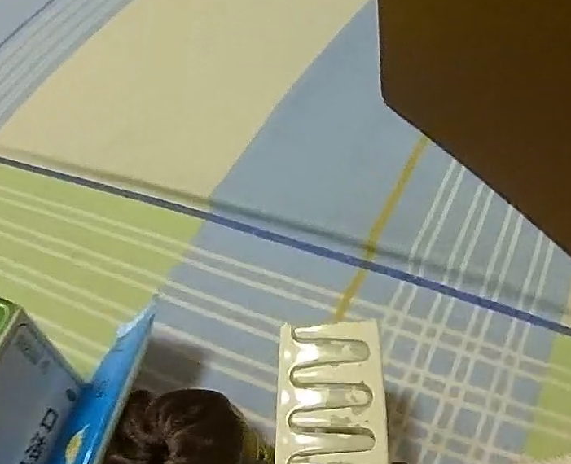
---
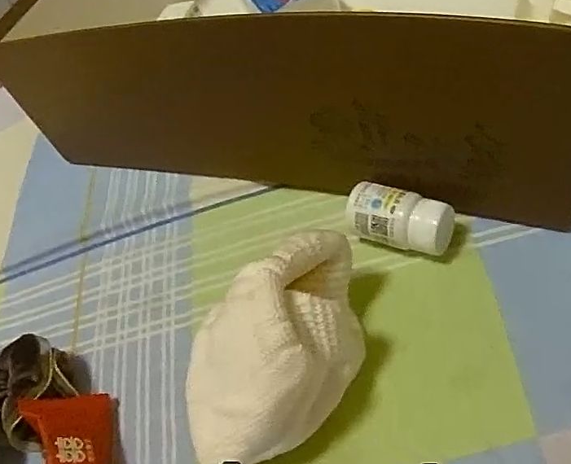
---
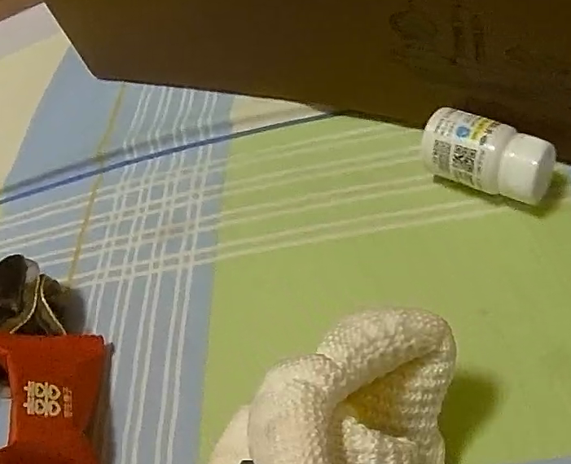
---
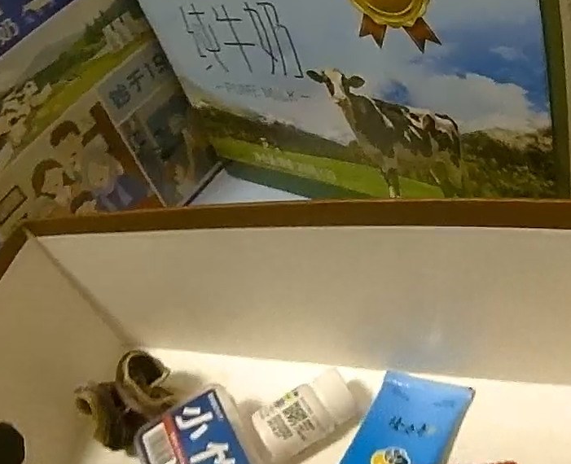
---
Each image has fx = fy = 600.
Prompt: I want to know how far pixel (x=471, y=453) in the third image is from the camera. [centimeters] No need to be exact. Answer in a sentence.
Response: The distance between the camera and pixel (x=471, y=453) in the third image comes out to 17 cm.

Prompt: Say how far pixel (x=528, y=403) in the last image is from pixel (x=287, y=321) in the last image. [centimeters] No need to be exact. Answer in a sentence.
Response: Pixel (x=287, y=321) in the last image lies at a distance from pixel (x=528, y=403) in the last image of about 12 cm.

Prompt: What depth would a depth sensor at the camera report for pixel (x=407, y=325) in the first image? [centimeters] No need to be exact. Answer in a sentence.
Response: The distance from the camera to pixel (x=407, y=325) in the first image is 21 cm.

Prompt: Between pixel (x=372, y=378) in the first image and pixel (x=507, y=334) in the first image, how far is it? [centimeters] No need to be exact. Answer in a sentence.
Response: Pixel (x=507, y=334) in the first image and pixel (x=372, y=378) in the first image are 9 cm apart.

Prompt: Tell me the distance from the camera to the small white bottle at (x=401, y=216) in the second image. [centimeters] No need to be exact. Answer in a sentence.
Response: From where the picture was taken, the small white bottle at (x=401, y=216) in the second image is about 28 cm away.

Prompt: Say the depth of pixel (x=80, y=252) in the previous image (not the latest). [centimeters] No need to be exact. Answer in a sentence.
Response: Pixel (x=80, y=252) in the previous image (not the latest) is at a depth of 28 cm.

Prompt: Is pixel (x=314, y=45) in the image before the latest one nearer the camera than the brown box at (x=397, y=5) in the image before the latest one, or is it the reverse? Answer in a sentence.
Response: Looking at pixel (x=314, y=45) in the image before the latest one and the brown box at (x=397, y=5) in the image before the latest one, the camera sits closer to the brown box at (x=397, y=5) in the image before the latest one.

